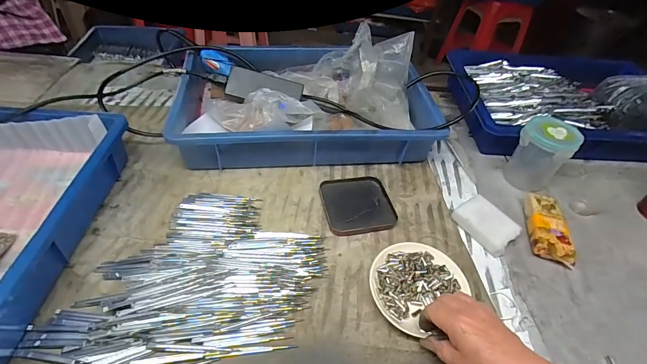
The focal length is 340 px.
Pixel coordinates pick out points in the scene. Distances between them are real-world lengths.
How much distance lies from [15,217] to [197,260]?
0.26m

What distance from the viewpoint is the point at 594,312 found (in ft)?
1.38

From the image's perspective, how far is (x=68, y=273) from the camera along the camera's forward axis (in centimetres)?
39.6

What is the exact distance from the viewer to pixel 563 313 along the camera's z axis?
16.44 inches

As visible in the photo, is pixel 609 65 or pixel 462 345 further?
pixel 609 65

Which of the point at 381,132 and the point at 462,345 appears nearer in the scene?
the point at 462,345

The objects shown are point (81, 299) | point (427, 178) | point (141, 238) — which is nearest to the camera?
point (81, 299)

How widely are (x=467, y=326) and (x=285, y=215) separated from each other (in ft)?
0.90

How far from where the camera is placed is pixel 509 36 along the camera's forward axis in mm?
1786

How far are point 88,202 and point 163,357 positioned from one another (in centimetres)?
21.7

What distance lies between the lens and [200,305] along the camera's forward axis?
365mm

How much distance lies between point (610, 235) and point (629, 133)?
0.792ft

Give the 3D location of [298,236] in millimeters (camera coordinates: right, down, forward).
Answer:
(-34, 74, 461)

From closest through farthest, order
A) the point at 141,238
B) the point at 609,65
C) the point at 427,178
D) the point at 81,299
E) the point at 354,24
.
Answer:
the point at 81,299
the point at 141,238
the point at 427,178
the point at 609,65
the point at 354,24

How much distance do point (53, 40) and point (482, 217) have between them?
1.16 meters

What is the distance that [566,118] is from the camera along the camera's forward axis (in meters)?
0.61

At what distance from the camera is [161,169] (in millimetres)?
531

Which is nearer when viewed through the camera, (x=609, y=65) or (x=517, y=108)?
(x=517, y=108)

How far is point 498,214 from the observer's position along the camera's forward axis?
49.3 cm

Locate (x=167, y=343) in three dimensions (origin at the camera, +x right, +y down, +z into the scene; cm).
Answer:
(-16.0, 16.6, 34.8)

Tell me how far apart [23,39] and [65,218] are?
2.631 ft

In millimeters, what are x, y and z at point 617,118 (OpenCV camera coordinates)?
(537, -115, 620)

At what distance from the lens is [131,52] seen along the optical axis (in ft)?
3.37
